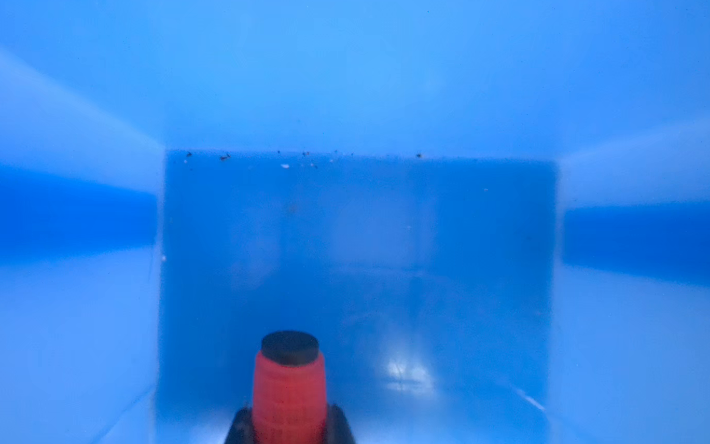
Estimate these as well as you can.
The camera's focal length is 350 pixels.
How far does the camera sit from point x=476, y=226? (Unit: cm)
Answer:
Roughly 12.0 cm
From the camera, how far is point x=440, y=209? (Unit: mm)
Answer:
Roughly 119 mm
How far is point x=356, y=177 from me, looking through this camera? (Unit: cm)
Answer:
Roughly 11.5 cm
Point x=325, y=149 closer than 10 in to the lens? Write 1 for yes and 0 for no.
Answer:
1
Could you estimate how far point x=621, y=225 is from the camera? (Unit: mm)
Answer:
Roughly 96 mm
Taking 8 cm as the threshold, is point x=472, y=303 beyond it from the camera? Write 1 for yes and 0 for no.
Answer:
1
